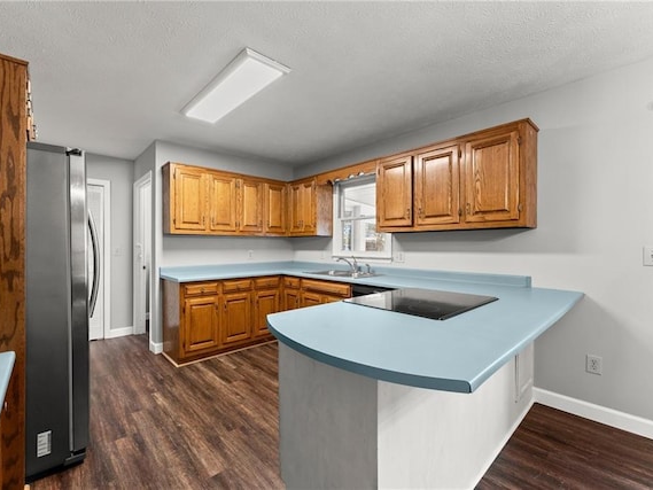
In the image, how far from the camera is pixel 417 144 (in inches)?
133

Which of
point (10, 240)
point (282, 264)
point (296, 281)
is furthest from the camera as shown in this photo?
point (282, 264)

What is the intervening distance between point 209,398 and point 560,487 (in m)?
2.33

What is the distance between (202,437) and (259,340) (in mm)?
1789

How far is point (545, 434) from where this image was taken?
2103mm

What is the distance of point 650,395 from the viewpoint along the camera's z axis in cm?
208

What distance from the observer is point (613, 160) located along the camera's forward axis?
7.24 feet

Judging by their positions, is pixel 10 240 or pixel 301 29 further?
pixel 301 29

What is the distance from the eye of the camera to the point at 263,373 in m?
3.01

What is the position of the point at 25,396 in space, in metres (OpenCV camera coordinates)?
(-1.52, 0.77, 1.62)

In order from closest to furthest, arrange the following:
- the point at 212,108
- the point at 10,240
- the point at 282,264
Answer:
the point at 10,240
the point at 212,108
the point at 282,264

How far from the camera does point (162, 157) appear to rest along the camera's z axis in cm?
366

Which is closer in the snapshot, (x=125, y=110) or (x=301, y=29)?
(x=301, y=29)

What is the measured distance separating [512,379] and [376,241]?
2.16 meters

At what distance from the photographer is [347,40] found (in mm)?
1887

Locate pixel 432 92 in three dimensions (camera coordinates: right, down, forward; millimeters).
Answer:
(841, -1215, 2540)

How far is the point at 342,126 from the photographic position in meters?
3.30

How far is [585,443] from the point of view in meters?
2.01

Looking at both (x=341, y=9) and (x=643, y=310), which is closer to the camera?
(x=341, y=9)

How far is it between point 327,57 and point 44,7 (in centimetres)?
150

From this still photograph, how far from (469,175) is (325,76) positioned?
4.50ft

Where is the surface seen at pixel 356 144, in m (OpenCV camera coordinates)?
(0.36, -1.22, 3.85)

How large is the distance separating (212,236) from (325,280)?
1.69 meters
